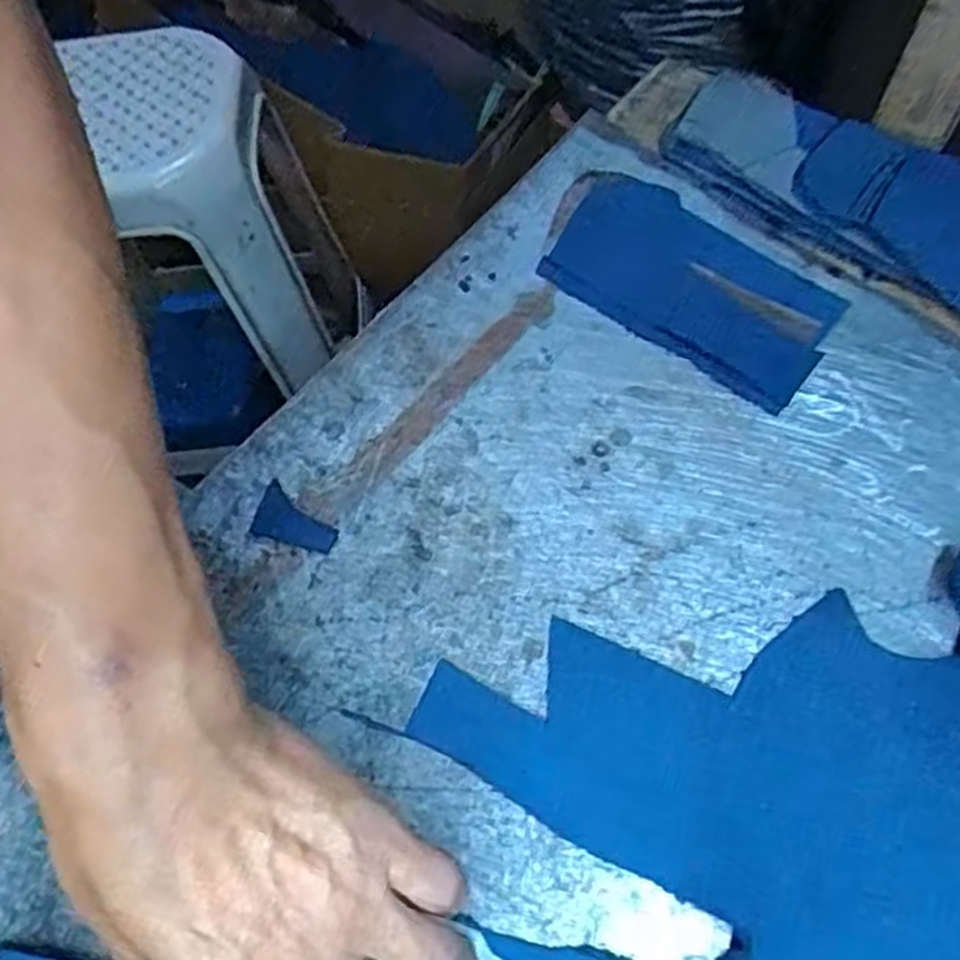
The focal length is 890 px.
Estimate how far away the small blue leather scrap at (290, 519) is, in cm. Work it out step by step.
Opposite edges: (261, 498), (328, 553)
True size: about 3.7 cm
Size in the image = sqrt((328 - 261)^2 + (553 - 498)^2) = 87 px
Distance = focal length * true size / size in the image = 890 * 3.7 / 87 = 37.9 cm
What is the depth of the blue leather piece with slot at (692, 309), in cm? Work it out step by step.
Opposite edges: (571, 214), (818, 363)
True size: about 14.0 cm
Size in the image = sqrt((818 - 571)^2 + (363 - 214)^2) = 288 px
Distance = focal length * true size / size in the image = 890 * 14.0 / 288 = 43.3 cm
